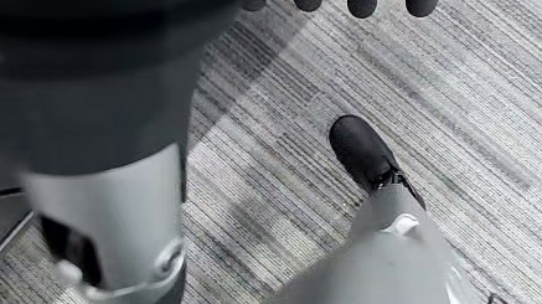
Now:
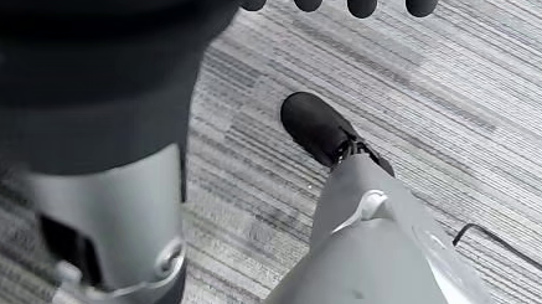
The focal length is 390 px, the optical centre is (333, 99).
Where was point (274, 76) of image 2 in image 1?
[330, 95]
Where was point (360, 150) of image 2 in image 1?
[399, 182]
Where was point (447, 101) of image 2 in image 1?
[488, 151]
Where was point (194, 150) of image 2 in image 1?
[245, 148]
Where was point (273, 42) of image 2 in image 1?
[335, 64]
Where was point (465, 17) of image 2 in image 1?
[520, 76]
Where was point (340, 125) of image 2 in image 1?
[384, 154]
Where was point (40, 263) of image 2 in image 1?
hidden
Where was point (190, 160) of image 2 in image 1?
[240, 157]
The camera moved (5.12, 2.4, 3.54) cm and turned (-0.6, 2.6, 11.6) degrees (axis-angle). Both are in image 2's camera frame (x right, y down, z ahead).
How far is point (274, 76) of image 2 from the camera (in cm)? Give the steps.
Match in image 1: (330, 95)
Lens distortion: small
With the camera's turn undone = (330, 95) rotated by (0.6, -2.6, -11.6) degrees = (311, 93)
Disparity in x = 311 − 274 = 37 px
Pixels from centre = 311 − 333 = -22 px
Depth = (focal length × move right − pixels from centre × move ahead) ÷ disparity = (390 × 5.12 − (-22) × 3.54) ÷ 37 = (1996.8 − (-77.88)) ÷ 37 = 2074.68 ÷ 37 = 56.1 cm
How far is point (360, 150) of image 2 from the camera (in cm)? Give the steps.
Match in image 1: (399, 182)
Lens distortion: small
With the camera's turn undone = (399, 182) rotated by (0.6, -2.6, -11.6) degrees = (396, 164)
Disparity in x = 396 − 360 = 36 px
Pixels from centre = 396 − 333 = 63 px
Depth = (focal length × move right − pixels from centre × move ahead) ÷ disparity = (390 × 5.12 − 63 × 3.54) ÷ 36 = (1996.8 − 223.02) ÷ 36 = 1773.78 ÷ 36 = 49.3 cm
